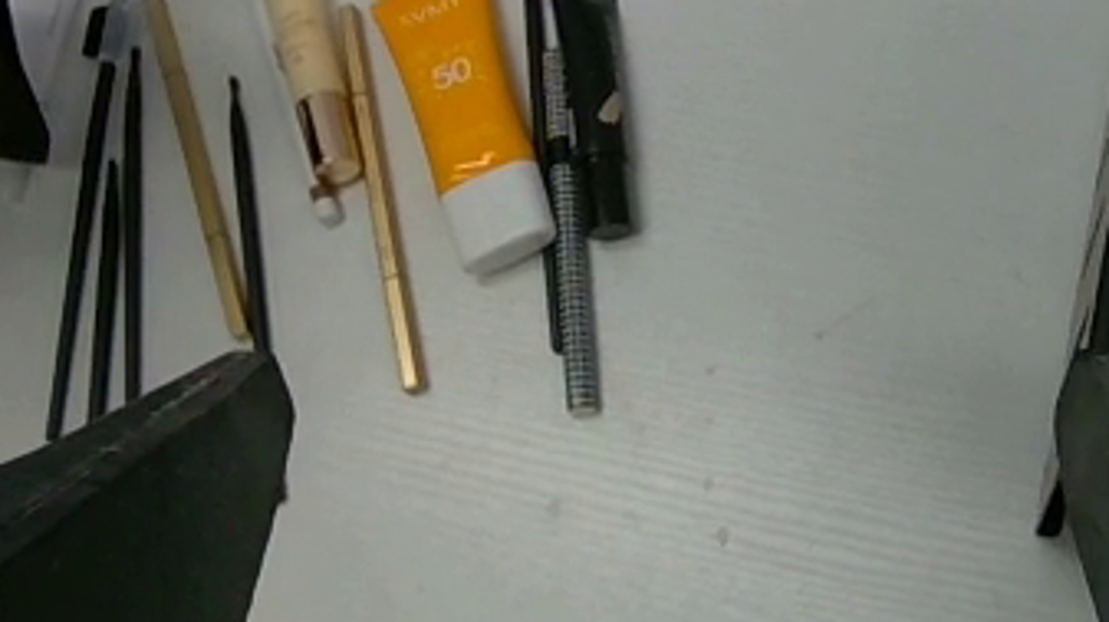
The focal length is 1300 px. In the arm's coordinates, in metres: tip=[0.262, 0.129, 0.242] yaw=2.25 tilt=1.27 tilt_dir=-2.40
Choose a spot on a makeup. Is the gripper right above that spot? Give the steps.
Makeup: at (445, 21)
Going straight down, the gripper lands at: (846, 604)
Gap right in the image ≈ -0.128 m
Gap up in the image ≈ 0.198 m
Image right, in the arm's axes = (cos(yaw), sin(yaw)) = (cos(2.25), sin(2.25)) = (-0.628, 0.778)
Image up, in the arm's axes = (-sin(yaw), cos(yaw)) = (-0.778, -0.628)
Move = gap right × image right + gap up × image up = -0.128 × (-0.628, 0.778) + 0.198 × (-0.778, -0.628) = (-0.074, -0.224) m
New position = tip + move = (0.262, 0.129) + (-0.074, -0.224) = (0.188, -0.095) m
Distance to move = √((-0.074)² + (-0.224)²) = 0.236 m
Lined up (within 0.02 m)? 0.236 ≥ 0.02, so no
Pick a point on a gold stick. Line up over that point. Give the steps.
Gold stick: at (350, 14)
Going straight down, the gripper lands at: (846, 604)
Gap right in the image ≈ -0.170 m
Gap up in the image ≈ 0.210 m
Image right, in the arm's axes = (cos(yaw), sin(yaw)) = (cos(2.25), sin(2.25)) = (-0.628, 0.778)
Image up, in the arm's axes = (-sin(yaw), cos(yaw)) = (-0.778, -0.628)
Move = gap right × image right + gap up × image up = -0.170 × (-0.628, 0.778) + 0.210 × (-0.778, -0.628) = (-0.057, -0.264) m
New position = tip + move = (0.262, 0.129) + (-0.057, -0.264) = (0.205, -0.135) m
Distance to move = √((-0.057)² + (-0.264)²) = 0.270 m
Lined up to begin with (within 0.02 m)? 0.270 ≥ 0.02, so no
